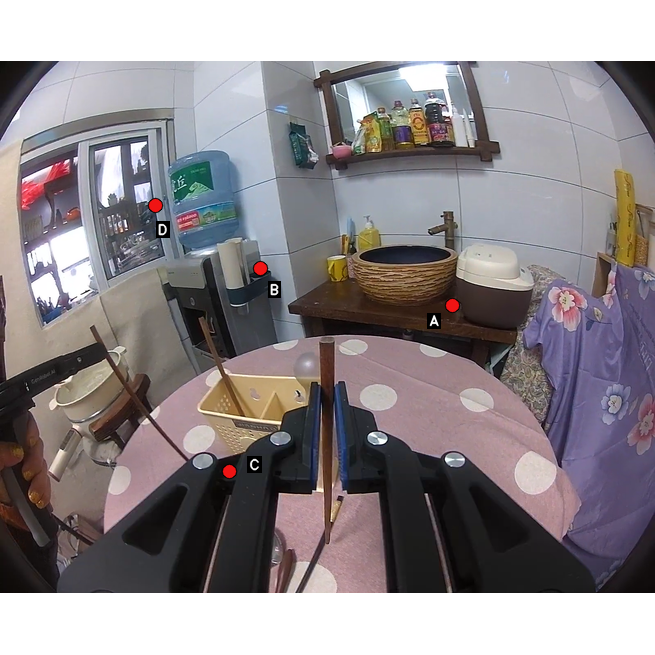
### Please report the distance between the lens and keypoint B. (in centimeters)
103.4 centimeters

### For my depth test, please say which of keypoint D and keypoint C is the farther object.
keypoint D

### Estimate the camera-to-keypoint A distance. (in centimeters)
74.1 centimeters

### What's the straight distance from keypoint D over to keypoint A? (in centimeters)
129.5 centimeters

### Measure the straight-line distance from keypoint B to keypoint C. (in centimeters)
104.4 centimeters

